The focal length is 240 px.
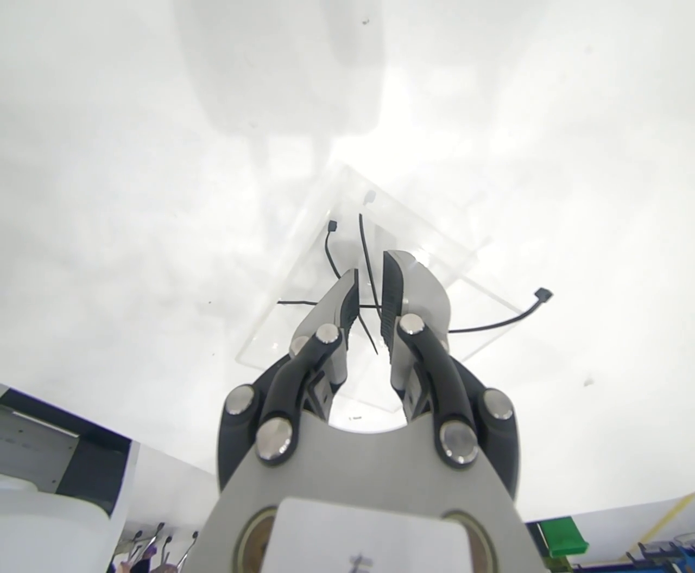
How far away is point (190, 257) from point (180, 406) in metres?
0.15

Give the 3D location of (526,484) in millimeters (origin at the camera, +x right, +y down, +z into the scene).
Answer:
(213, 292, 326)

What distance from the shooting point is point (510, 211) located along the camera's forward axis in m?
0.12

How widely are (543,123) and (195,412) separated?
0.31 metres

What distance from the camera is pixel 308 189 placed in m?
0.11

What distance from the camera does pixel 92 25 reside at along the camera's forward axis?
0.08m

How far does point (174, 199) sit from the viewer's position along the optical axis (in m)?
0.11

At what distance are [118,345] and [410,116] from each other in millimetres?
226

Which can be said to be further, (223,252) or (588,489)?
(588,489)

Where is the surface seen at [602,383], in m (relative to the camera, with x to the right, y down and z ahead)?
(0.200, 0.099, 0.207)

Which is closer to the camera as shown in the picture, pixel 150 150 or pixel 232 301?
pixel 150 150

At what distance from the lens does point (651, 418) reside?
0.791 feet

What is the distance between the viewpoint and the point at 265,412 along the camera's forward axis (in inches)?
2.51

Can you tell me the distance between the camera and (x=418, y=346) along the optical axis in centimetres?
8.0

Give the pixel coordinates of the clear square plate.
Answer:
[423, 233]

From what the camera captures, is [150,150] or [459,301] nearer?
[150,150]

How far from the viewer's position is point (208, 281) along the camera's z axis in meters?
0.14

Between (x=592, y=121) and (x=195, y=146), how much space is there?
17.0 cm
